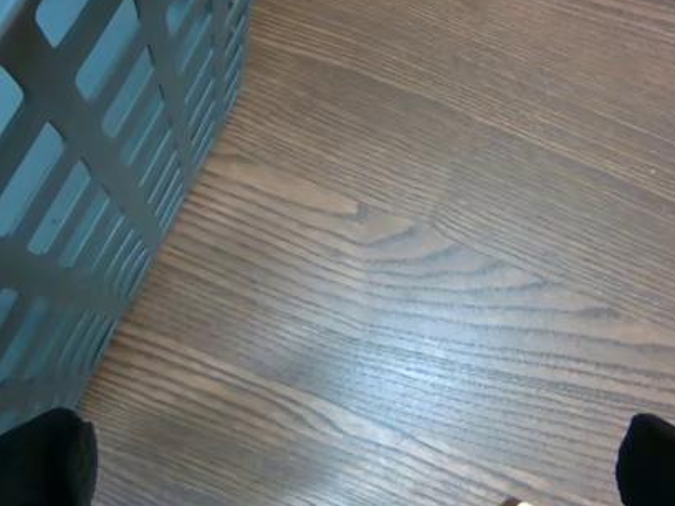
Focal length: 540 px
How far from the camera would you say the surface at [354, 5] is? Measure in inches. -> 14.9 inches
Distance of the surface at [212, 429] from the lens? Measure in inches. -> 12.1 inches
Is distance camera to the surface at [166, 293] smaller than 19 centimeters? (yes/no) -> no
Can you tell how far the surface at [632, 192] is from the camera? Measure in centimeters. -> 37.2 centimeters
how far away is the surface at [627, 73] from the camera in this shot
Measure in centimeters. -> 39.3 centimeters
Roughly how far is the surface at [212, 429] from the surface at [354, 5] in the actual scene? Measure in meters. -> 0.296 meters
